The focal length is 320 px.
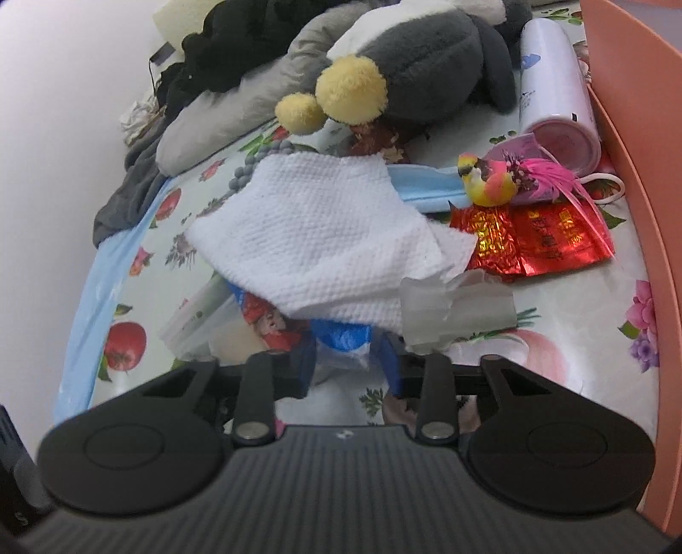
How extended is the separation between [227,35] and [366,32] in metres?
0.380

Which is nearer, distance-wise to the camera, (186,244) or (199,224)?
(199,224)

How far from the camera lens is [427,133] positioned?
0.873 feet

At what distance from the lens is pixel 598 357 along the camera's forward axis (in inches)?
4.71

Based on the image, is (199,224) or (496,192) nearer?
(496,192)

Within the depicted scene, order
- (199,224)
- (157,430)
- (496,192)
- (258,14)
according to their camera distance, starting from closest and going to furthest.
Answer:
(157,430) < (496,192) < (199,224) < (258,14)

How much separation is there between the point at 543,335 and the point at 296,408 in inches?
6.22

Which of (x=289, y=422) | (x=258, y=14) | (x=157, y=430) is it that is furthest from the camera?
(x=258, y=14)

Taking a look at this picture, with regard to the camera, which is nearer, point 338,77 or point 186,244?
point 338,77

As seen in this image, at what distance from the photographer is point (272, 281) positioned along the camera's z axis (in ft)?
0.546

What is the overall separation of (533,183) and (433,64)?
0.339ft

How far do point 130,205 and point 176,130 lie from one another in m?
0.192

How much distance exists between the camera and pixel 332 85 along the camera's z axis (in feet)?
0.616

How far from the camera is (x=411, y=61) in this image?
0.582 feet

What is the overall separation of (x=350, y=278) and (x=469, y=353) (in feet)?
0.256

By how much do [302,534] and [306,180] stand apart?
0.637ft

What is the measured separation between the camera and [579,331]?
133mm

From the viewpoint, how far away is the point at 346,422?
0.173 metres

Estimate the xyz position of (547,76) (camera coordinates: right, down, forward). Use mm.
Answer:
(145, -136, 163)

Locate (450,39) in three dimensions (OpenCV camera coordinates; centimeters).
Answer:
(7.7, -16.6, 18.0)

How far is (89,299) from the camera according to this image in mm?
538

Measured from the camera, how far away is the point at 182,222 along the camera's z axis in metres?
0.419

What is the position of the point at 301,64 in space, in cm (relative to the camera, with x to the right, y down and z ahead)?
(-6.6, -29.5, 39.7)
